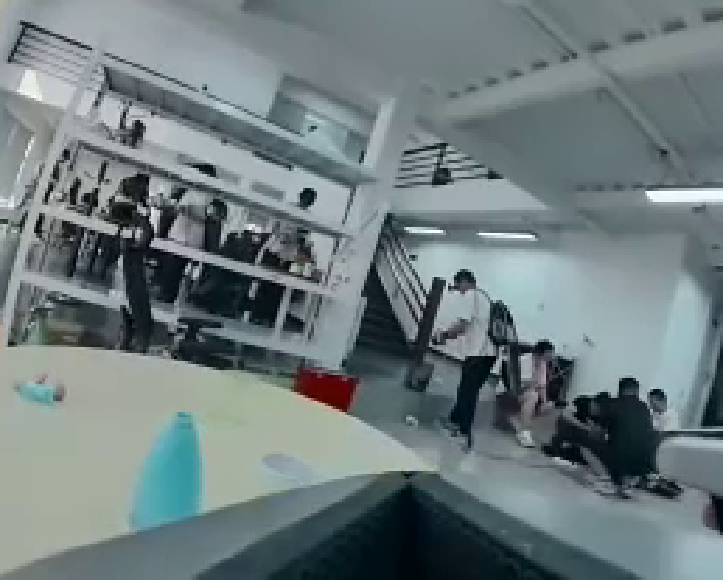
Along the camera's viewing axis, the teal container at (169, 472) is 0.45 m out.
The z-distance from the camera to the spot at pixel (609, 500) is 2.89 m.
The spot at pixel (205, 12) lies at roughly 2.60 m from the camera.
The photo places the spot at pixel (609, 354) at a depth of 4.67 m.
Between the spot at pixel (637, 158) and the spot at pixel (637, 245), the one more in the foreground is the spot at pixel (637, 158).
